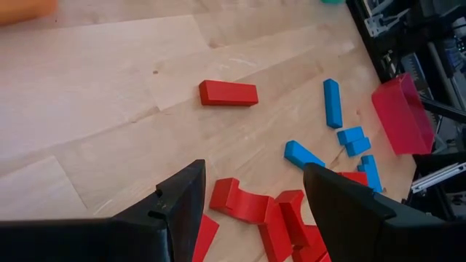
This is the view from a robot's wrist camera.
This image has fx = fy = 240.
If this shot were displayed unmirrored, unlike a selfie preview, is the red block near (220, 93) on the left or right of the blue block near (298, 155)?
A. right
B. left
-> B. left
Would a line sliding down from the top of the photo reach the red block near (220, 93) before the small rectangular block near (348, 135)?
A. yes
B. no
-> A. yes
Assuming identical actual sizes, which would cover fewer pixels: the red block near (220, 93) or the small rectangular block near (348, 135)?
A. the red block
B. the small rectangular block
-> B. the small rectangular block
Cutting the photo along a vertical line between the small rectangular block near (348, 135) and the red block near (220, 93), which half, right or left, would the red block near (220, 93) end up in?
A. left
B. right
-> A. left
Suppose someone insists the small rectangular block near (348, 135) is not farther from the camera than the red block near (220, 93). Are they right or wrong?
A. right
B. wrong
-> B. wrong
